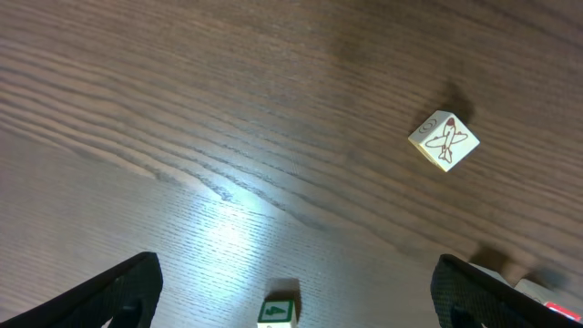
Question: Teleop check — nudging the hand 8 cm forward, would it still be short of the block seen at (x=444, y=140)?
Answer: Yes

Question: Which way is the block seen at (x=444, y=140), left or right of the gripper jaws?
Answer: I'd say right.

